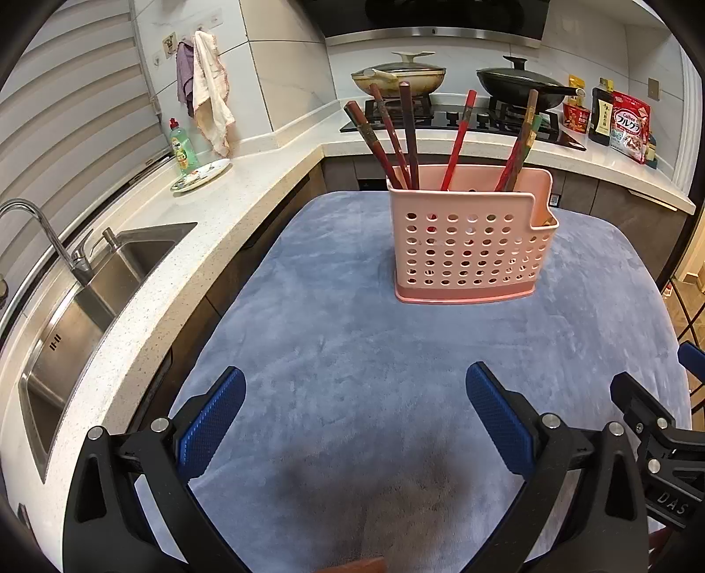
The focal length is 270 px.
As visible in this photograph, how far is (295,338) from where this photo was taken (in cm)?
30.6

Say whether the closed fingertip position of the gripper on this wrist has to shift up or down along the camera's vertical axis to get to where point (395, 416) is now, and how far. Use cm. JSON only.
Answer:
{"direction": "down", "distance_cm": 8.6}

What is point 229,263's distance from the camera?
41.8 centimetres

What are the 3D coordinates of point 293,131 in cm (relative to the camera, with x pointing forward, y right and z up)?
(74.6, -19.1, 49.2)

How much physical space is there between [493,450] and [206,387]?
312mm

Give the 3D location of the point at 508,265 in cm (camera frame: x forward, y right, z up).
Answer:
(26.3, 17.0, 2.3)

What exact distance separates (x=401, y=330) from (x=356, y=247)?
0.161 m

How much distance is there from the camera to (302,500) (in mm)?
181

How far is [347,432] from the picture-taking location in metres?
0.224

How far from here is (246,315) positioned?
341mm

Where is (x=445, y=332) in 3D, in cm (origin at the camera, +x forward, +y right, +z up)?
(28.3, 10.1, -5.1)

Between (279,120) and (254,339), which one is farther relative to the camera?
(279,120)

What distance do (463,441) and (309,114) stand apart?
1007 millimetres

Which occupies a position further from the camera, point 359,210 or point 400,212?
point 359,210

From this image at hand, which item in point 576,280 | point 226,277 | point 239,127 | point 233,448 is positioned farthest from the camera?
point 239,127

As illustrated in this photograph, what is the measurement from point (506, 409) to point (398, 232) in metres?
0.206

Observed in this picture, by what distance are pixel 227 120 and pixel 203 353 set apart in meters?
0.656

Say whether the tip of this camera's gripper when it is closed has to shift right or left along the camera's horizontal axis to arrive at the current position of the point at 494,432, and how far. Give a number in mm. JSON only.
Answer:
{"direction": "right", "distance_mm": 53}

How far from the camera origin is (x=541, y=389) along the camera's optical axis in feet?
0.699

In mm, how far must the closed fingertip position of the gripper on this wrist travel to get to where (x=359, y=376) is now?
144

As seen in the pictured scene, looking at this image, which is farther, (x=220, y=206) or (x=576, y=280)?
(x=220, y=206)

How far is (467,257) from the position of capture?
0.852 ft

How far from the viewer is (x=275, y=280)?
1.247ft

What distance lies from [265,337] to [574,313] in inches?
15.52

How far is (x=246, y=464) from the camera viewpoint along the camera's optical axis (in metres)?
0.207

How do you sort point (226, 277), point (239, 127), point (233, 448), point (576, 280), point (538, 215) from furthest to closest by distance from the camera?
1. point (239, 127)
2. point (226, 277)
3. point (576, 280)
4. point (538, 215)
5. point (233, 448)

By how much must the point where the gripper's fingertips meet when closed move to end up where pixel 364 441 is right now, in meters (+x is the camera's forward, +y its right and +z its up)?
(0.085, 0.010, -0.105)
